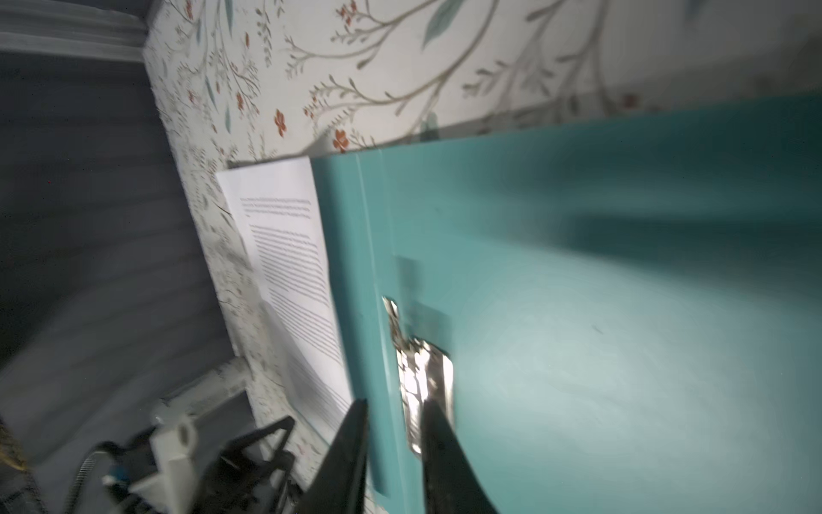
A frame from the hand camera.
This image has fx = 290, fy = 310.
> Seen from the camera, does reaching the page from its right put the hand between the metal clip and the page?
Yes
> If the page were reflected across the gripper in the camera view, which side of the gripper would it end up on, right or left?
Right
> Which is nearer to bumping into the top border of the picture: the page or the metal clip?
The page
